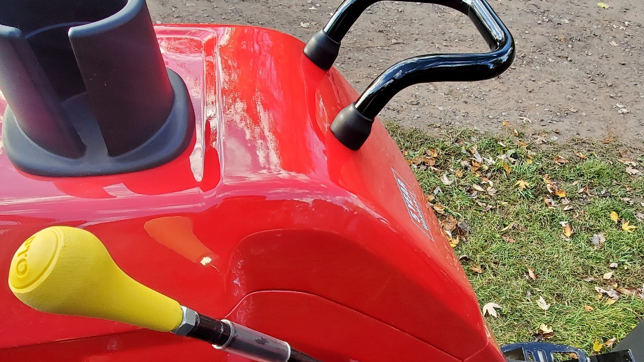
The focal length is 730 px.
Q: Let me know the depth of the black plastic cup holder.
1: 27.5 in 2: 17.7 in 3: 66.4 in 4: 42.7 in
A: 2
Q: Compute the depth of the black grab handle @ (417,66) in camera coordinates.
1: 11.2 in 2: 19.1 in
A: 2
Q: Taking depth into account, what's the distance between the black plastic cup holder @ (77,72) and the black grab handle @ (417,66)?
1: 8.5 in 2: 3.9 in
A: 1
